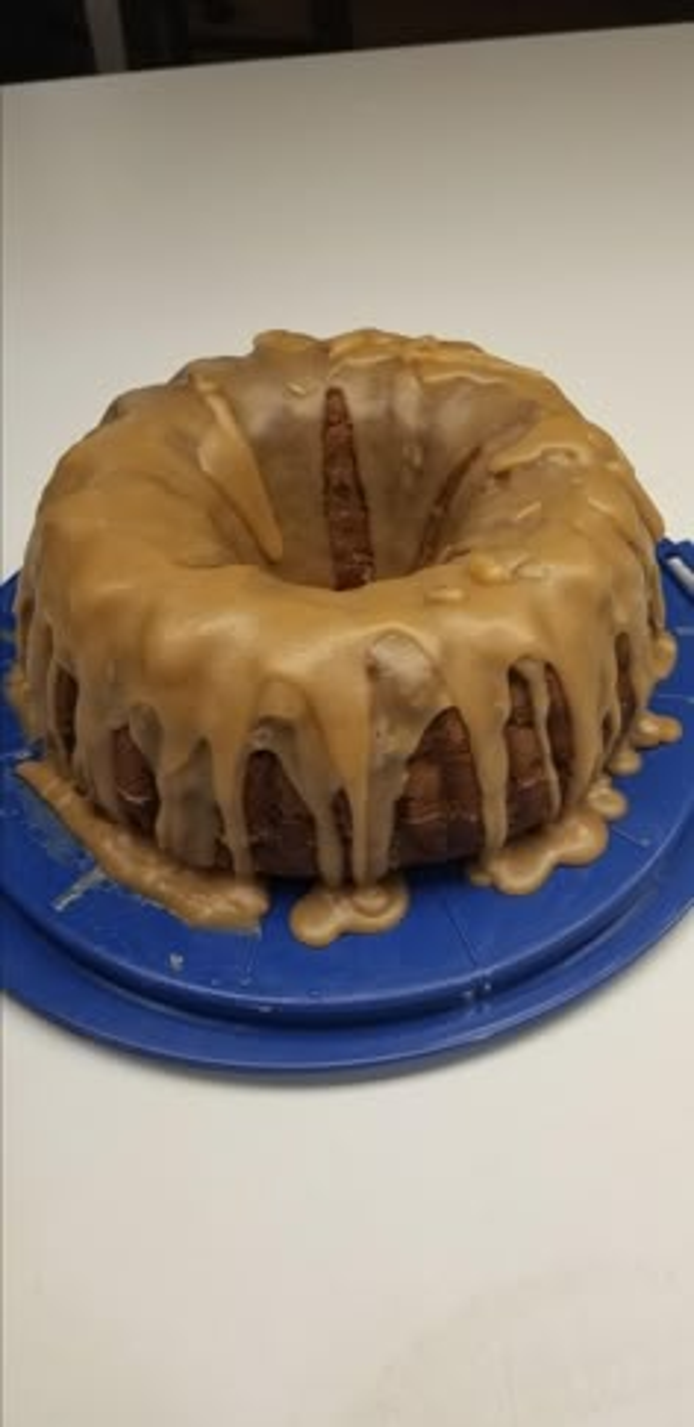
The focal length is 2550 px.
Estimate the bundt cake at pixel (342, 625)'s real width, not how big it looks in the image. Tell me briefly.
Somewhere near 25.0 cm.
